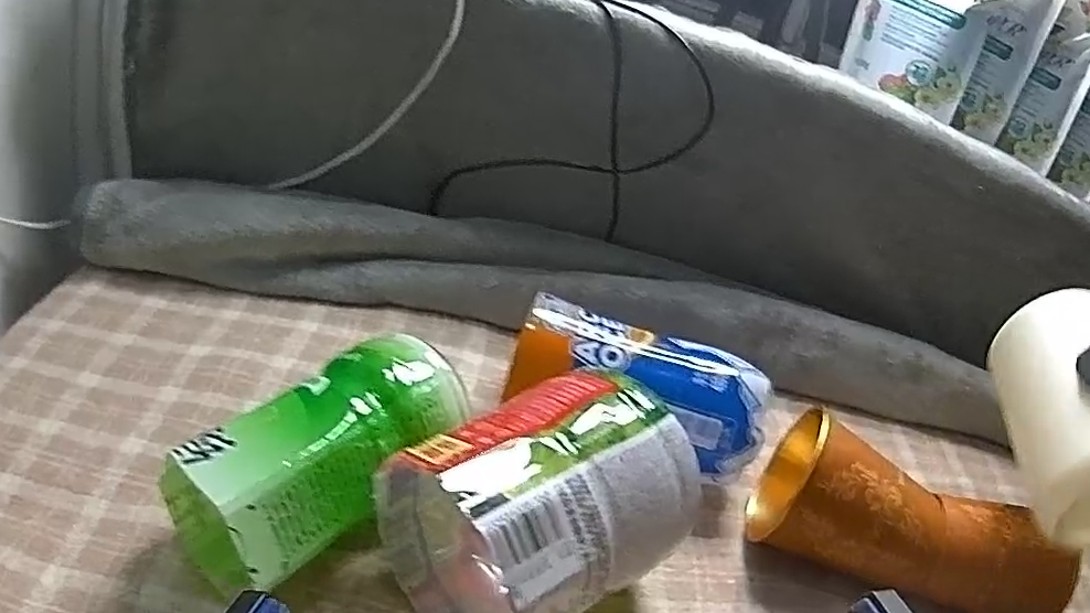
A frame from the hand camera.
**Question:** Does the orange-gold cup near 836,503 or the green can near 266,487 sit farther from the camera?
**Answer:** the orange-gold cup

**Question:** How wide is the green can near 266,487, for grasping purposes?
**Answer:** 0.052 meters

